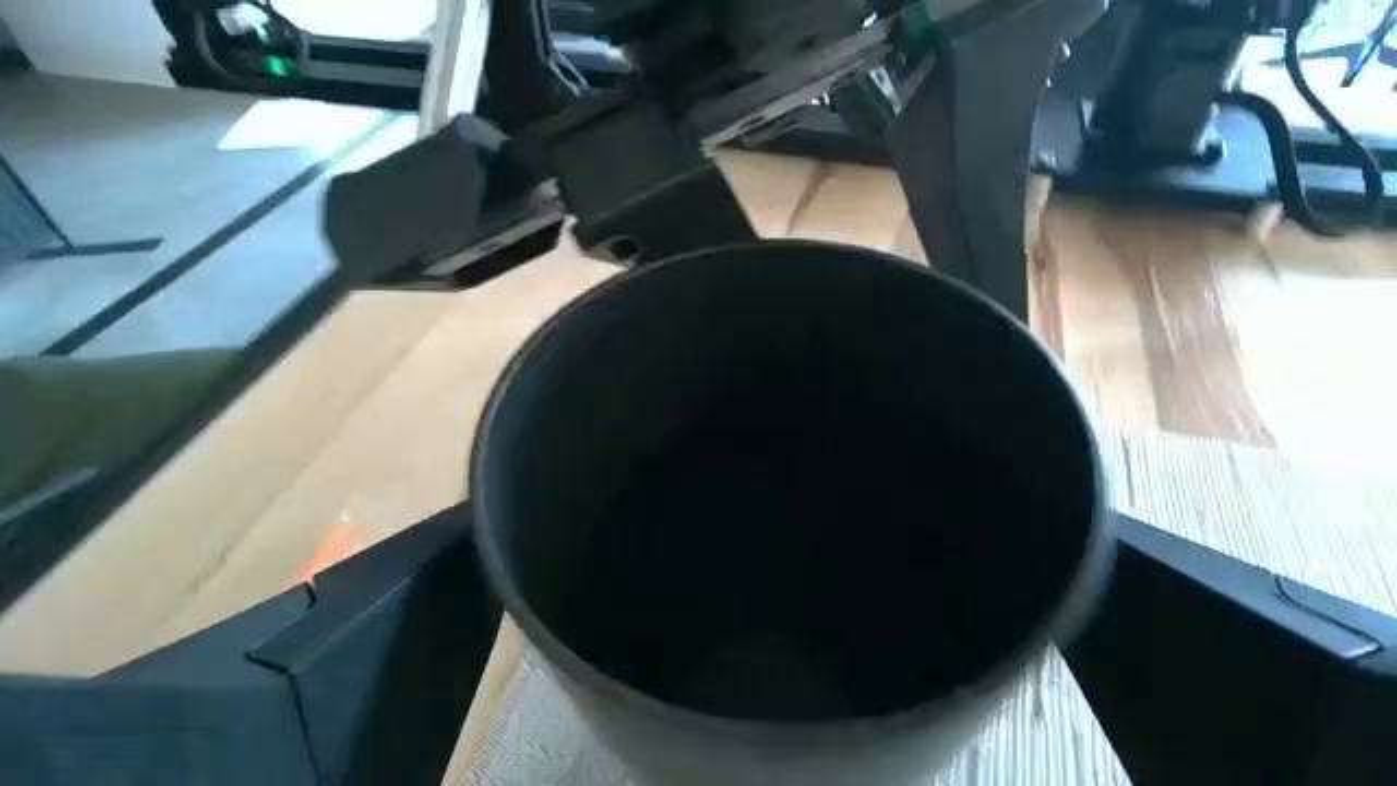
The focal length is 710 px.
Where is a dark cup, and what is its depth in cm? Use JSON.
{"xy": [793, 538], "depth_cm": 14.1}
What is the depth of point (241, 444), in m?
0.267
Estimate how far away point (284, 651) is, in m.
0.060
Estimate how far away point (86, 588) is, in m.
0.223
